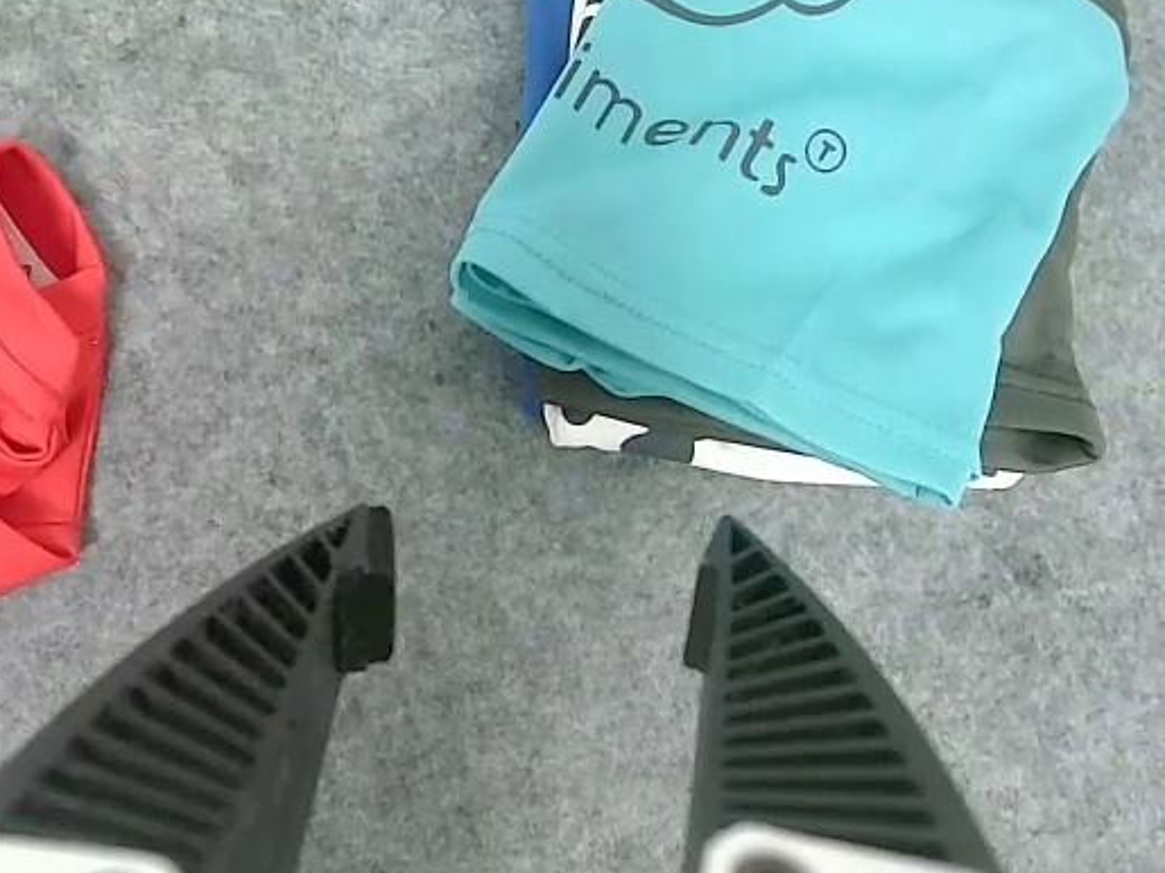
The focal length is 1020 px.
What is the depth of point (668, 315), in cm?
25.6
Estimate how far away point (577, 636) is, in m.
0.294
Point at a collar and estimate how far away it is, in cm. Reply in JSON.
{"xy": [35, 225], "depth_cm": 27.9}
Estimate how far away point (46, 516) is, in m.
0.268
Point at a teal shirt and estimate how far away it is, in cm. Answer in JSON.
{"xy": [806, 168], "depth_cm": 27.3}
